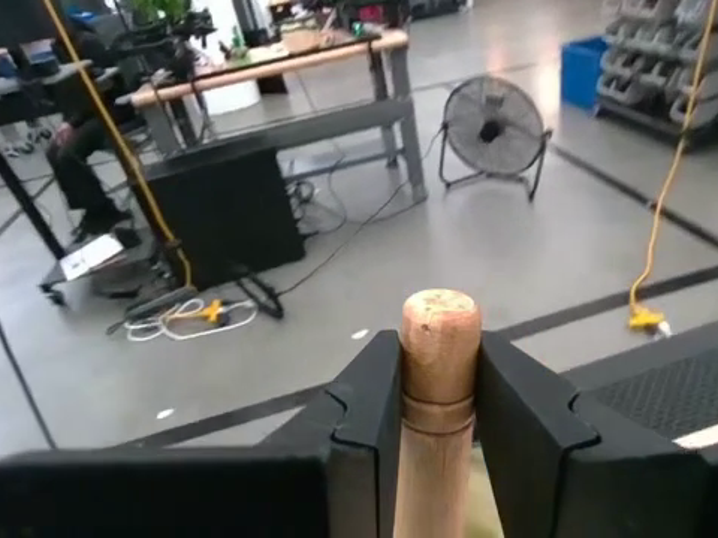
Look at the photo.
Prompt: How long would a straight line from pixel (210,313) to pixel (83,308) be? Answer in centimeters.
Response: Best guess: 76 cm.

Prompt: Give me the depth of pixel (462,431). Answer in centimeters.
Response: It's about 10 cm away.

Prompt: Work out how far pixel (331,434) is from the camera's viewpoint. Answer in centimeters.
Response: The depth is 6 cm.

